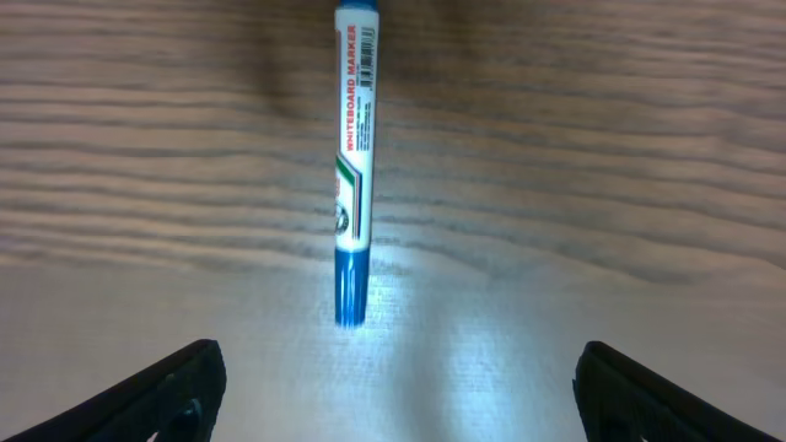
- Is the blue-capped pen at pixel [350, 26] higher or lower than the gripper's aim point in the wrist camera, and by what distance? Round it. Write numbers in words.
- seven centimetres up
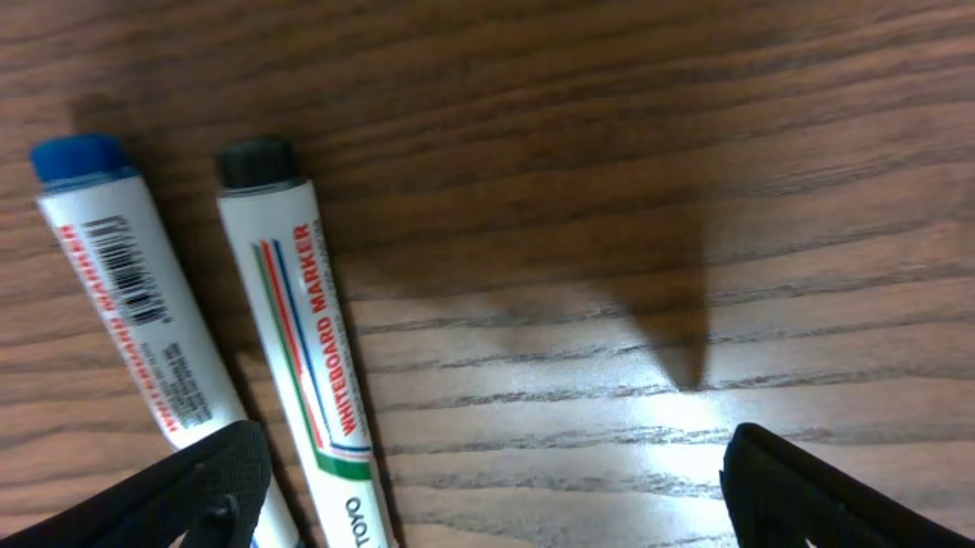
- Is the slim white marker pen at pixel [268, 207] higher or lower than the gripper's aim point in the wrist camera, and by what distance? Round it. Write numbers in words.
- five centimetres up
